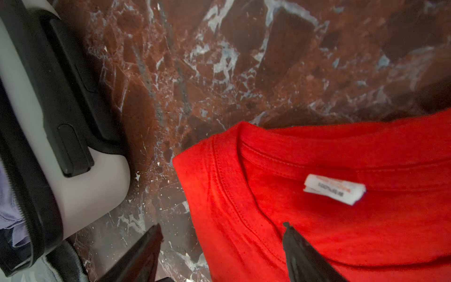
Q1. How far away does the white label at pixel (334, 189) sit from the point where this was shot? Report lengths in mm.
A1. About 98 millimetres.

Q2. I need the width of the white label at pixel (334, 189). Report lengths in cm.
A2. I'd estimate 1.2 centimetres.

